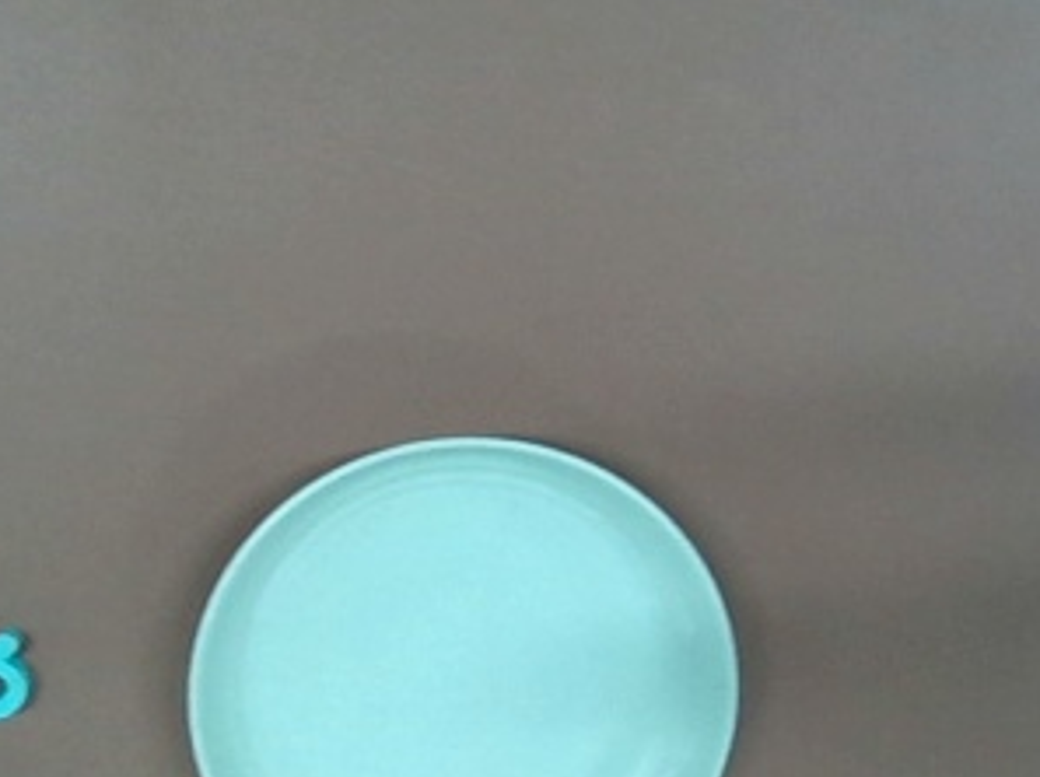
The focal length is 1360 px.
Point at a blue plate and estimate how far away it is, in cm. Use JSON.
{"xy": [467, 649], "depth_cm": 50.6}
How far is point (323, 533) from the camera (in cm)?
48.8
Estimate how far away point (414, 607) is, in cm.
50.0
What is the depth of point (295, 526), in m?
0.480
